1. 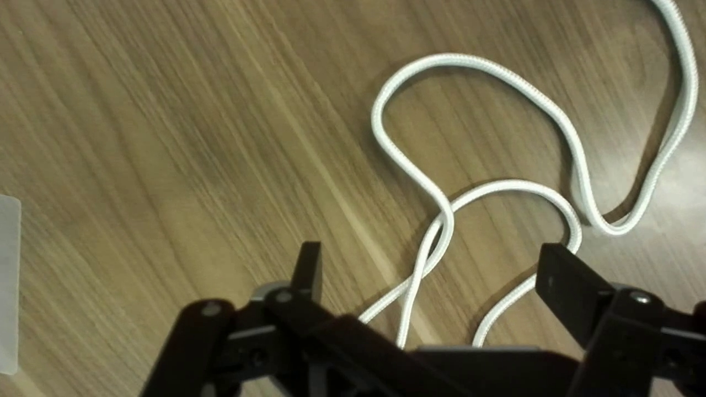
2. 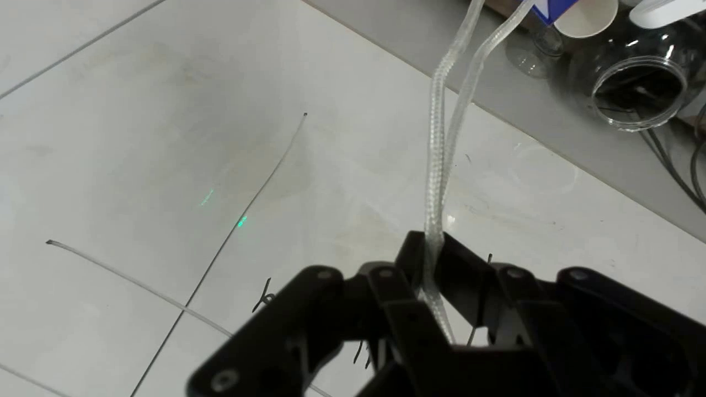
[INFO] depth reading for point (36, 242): 358mm
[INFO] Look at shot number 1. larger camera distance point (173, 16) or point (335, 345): point (173, 16)
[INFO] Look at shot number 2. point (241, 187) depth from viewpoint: 445mm
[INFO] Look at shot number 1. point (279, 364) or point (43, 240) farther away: point (43, 240)
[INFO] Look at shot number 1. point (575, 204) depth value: 241mm
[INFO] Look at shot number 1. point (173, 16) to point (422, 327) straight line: 242mm
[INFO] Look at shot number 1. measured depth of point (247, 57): 232mm
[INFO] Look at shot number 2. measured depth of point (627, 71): 640mm
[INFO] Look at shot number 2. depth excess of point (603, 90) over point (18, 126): 282mm
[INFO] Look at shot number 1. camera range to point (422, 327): 268mm
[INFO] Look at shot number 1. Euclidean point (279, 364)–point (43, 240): 240mm
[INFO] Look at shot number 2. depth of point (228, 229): 417mm
